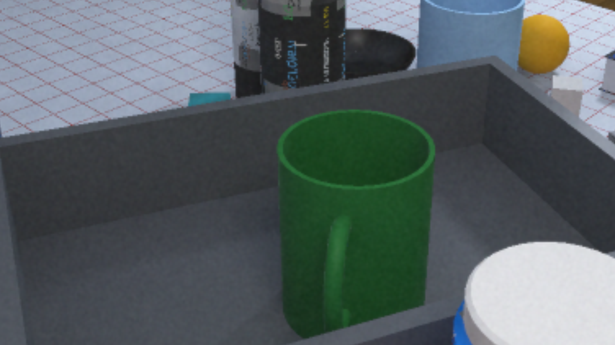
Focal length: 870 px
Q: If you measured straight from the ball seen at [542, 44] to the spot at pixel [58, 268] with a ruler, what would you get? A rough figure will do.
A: Best guess: 465 millimetres.
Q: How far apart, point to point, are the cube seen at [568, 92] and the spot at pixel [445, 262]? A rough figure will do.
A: Just about 249 millimetres.
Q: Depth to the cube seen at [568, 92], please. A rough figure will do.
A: Its depth is about 733 millimetres.
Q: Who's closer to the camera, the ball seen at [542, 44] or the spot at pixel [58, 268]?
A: The closer one is the spot at pixel [58, 268].
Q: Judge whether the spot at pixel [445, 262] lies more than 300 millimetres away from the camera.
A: Yes.
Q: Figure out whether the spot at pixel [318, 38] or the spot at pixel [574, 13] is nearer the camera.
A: Going with the spot at pixel [318, 38].
